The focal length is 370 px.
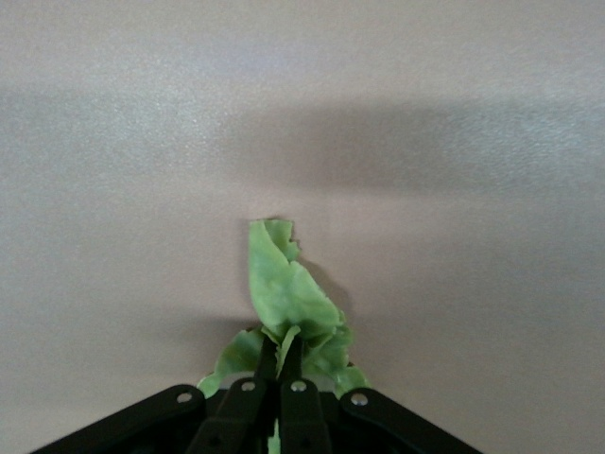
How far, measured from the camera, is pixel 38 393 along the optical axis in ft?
0.550

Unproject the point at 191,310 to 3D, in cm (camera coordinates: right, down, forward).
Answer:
(-4.8, 3.4, 15.5)

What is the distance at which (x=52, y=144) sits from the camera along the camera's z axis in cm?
13.9

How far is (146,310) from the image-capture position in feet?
0.510

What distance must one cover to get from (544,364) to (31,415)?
23.4 centimetres

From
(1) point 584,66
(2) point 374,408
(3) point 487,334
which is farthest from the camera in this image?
(3) point 487,334

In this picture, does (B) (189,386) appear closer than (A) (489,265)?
Yes

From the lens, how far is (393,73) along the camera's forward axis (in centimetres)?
13.0

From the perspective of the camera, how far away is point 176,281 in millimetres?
152

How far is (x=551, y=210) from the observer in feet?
0.460

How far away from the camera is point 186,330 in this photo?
0.516 feet

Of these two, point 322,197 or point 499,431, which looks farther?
point 499,431

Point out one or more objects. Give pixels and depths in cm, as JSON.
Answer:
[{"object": "wrinkly green lettuce", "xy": [287, 291], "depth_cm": 14.5}]

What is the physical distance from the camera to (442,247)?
14.5 cm

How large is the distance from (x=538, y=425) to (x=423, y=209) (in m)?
0.116

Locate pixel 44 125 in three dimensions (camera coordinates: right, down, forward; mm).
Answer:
(-99, -40, 137)

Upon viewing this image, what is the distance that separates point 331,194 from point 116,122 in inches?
3.35

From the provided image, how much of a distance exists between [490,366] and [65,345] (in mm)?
187
